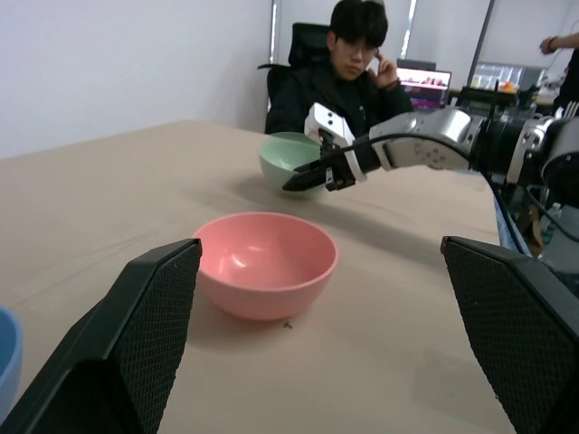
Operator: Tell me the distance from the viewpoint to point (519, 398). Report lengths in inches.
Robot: 2.7 in
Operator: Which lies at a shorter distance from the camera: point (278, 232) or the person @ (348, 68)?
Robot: Point (278, 232)
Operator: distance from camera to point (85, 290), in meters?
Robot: 0.324 m
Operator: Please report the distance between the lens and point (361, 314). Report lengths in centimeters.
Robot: 30.9 cm
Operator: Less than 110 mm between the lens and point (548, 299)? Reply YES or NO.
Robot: YES
